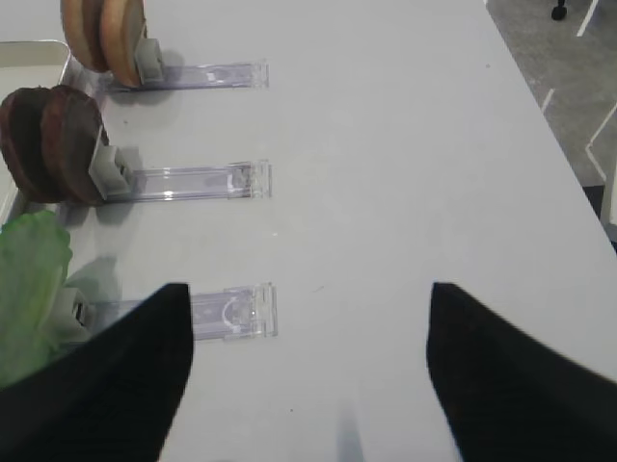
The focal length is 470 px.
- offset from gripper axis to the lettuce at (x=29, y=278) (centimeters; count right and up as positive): (-15.9, -6.4)
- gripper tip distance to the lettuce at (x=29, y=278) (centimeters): 21.7
